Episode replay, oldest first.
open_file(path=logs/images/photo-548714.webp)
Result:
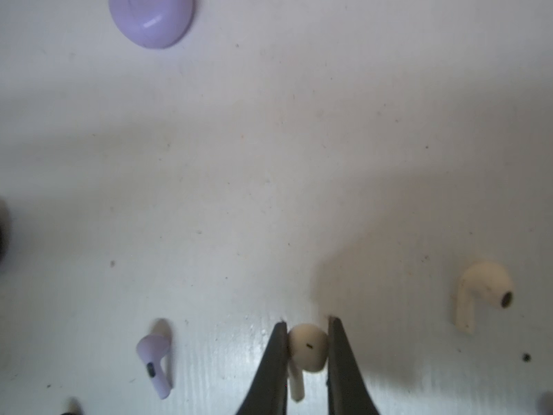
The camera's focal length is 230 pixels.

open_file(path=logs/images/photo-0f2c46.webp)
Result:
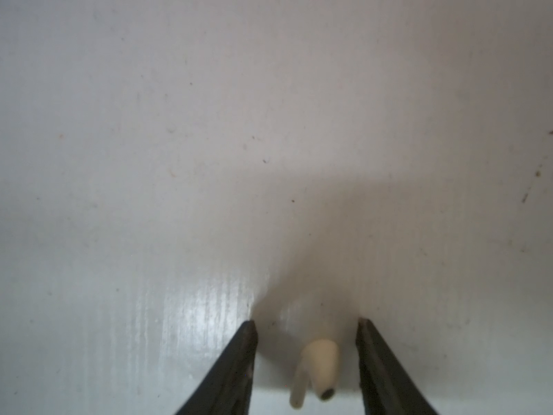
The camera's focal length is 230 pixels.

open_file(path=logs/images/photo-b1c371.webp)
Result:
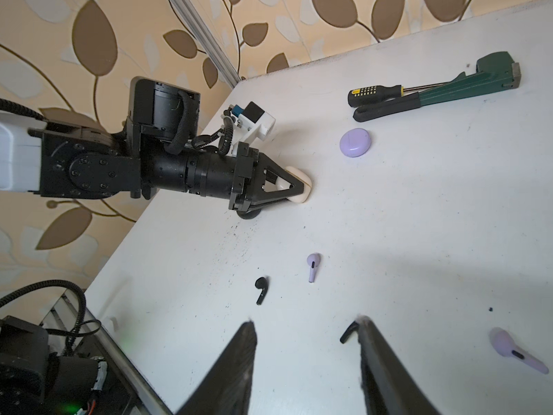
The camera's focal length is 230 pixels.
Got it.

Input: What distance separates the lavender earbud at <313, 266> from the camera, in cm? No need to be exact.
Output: Approximately 29 cm.
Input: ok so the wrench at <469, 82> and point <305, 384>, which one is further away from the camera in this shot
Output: The wrench at <469, 82>.
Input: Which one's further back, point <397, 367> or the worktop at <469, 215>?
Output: The worktop at <469, 215>.
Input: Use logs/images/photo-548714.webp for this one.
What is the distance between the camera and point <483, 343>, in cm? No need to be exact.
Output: Approximately 9 cm.
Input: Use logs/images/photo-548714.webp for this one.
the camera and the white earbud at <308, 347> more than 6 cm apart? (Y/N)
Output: Y.
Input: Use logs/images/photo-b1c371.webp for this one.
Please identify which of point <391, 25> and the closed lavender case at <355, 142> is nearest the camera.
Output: The closed lavender case at <355, 142>.
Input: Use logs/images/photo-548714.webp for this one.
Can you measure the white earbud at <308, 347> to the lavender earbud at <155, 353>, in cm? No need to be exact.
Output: Approximately 9 cm.
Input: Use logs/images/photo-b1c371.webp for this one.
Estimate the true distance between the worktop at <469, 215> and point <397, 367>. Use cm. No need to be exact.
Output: Approximately 24 cm.
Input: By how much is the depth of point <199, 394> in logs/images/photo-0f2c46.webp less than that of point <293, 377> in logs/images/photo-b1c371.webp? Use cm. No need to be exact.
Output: 18 cm.
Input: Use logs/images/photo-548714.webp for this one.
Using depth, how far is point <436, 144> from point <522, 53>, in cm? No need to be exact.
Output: Approximately 5 cm.
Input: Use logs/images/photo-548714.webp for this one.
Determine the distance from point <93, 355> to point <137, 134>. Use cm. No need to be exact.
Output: Approximately 13 cm.
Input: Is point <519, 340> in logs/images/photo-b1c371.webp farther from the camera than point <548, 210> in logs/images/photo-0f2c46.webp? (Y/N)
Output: Y.
